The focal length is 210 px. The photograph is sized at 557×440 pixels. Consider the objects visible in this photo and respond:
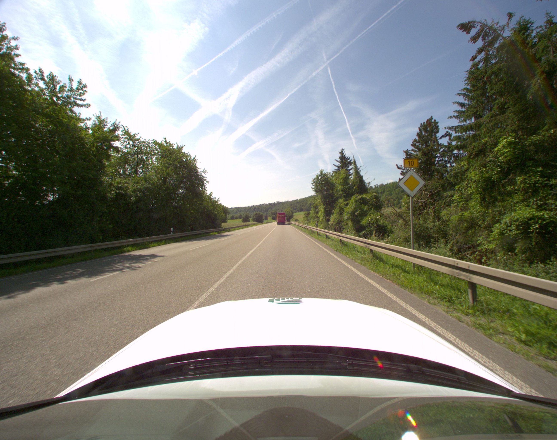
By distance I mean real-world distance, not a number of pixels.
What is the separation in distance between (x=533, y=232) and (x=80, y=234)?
20469 mm

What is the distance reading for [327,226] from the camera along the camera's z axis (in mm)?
30684

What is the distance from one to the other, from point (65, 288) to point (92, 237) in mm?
10719

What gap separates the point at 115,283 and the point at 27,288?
2159mm

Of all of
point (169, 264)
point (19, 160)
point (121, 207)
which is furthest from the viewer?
point (121, 207)

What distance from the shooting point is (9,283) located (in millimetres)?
6022

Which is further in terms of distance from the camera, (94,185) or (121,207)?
(121,207)

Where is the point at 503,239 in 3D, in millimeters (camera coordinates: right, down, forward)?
(8228, 763, 7742)

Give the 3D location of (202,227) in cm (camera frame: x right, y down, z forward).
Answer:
(-1320, 137, 3456)

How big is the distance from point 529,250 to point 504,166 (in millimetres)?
2816

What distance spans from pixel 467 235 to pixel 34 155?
63.3 ft

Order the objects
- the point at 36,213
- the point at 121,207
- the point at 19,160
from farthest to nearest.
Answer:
the point at 121,207 > the point at 36,213 > the point at 19,160

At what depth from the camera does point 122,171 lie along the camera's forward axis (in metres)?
22.8

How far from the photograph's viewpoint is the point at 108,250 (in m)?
14.5

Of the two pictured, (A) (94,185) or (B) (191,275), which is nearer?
(B) (191,275)

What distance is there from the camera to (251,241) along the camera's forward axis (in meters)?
15.5

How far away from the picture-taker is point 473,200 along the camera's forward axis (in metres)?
8.78

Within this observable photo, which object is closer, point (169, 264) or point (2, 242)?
point (169, 264)

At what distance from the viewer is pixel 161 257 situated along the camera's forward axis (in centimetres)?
960

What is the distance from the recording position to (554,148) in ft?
21.4

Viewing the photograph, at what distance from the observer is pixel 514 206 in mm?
7265

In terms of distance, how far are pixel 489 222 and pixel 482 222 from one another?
0.28 m

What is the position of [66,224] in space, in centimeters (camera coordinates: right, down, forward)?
(-1159, 28, 1119)
